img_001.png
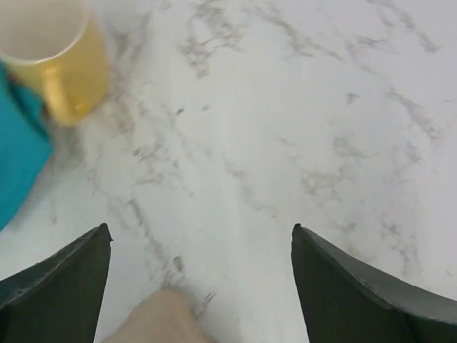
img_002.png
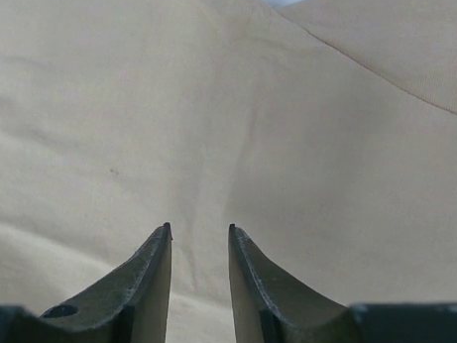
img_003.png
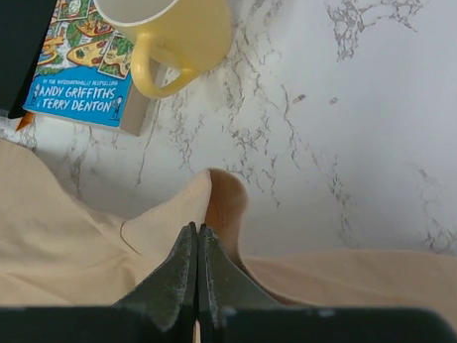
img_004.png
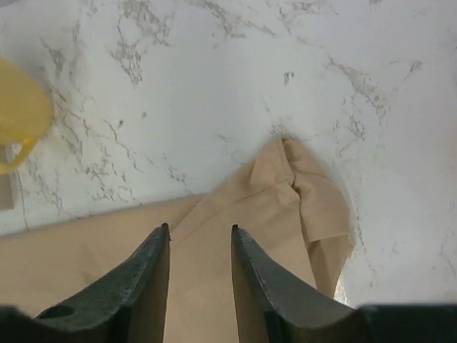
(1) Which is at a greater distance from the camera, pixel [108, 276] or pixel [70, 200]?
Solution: Pixel [70, 200].
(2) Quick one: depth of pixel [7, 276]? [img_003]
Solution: About 37.0 cm.
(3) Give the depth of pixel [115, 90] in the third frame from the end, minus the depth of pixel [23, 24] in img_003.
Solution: -20.3 cm.
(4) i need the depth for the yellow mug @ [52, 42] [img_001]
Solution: About 33.1 cm.
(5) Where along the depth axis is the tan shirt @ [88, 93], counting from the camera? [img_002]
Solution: About 19.8 cm.
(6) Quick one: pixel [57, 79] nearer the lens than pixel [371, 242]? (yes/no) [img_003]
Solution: No.
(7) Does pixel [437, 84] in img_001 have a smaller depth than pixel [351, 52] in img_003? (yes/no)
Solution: No.
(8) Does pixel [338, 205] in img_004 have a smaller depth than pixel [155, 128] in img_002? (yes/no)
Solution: No.
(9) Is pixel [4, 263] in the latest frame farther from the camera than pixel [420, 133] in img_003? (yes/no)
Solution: Yes.
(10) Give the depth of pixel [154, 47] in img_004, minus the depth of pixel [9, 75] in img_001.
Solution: 6.7 cm.
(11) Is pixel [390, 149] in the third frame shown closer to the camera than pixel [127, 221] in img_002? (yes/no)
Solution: No.
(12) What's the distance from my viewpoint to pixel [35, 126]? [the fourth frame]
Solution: About 37.0 cm.
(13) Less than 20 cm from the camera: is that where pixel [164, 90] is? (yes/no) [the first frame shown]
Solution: No.
